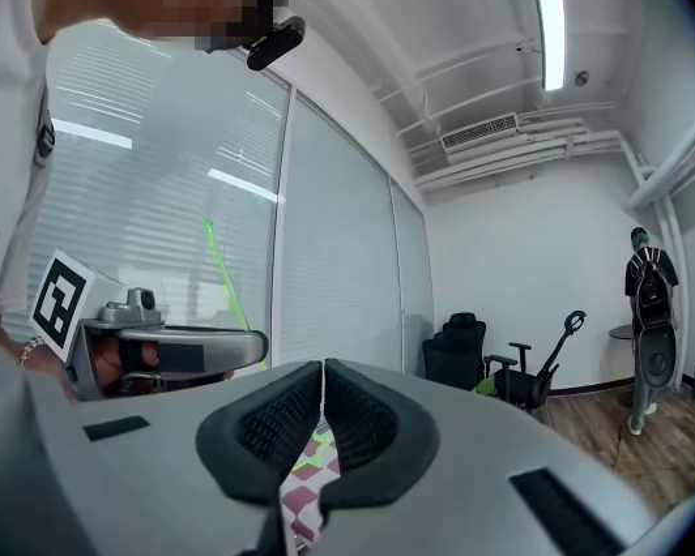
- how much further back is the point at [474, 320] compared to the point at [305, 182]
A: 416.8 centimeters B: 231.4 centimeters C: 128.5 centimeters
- C
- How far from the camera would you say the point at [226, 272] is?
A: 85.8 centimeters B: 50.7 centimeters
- B
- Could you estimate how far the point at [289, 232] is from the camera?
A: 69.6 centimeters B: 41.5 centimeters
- A
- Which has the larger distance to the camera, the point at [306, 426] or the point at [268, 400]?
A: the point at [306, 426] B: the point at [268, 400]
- A
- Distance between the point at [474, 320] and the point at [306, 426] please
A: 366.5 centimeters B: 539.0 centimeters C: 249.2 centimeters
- C
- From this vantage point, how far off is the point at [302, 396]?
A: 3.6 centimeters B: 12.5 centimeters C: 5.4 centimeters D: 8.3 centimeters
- D
